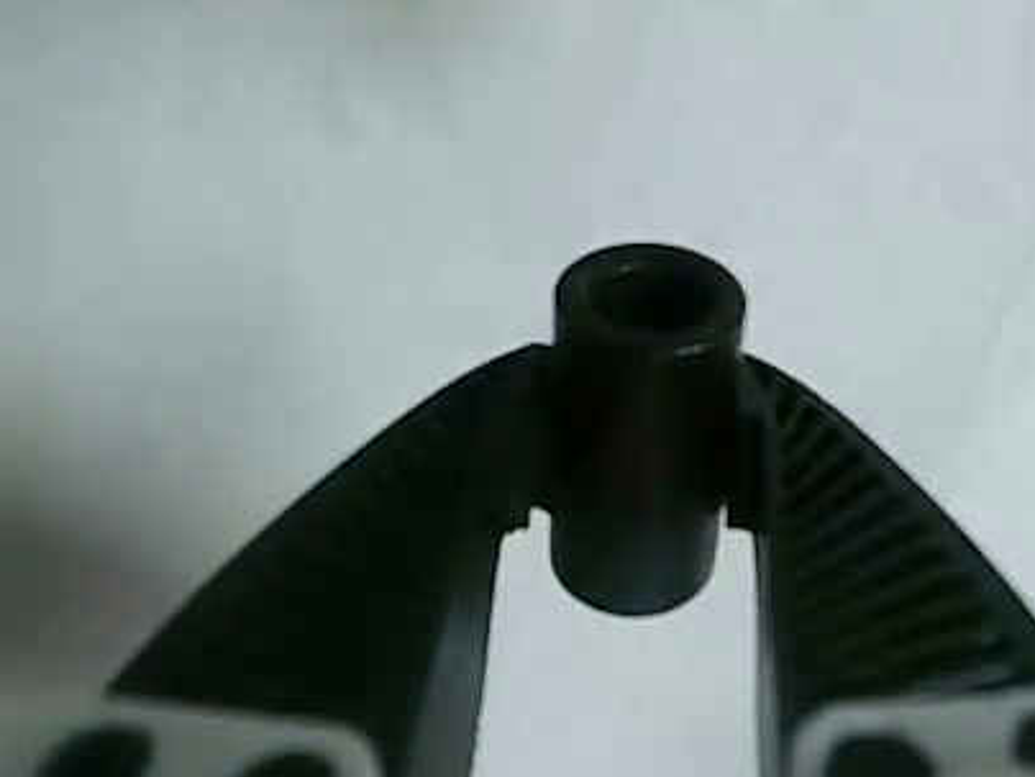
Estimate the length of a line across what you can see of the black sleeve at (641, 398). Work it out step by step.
Actual size ≈ 4.3 cm
Edge pixels: (633, 617), (647, 245)
Size in the image = √((647 - 633)² + (617 - 245)²) = 372 px
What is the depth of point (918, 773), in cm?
7.5
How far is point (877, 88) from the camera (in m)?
0.204
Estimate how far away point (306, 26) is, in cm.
19.4
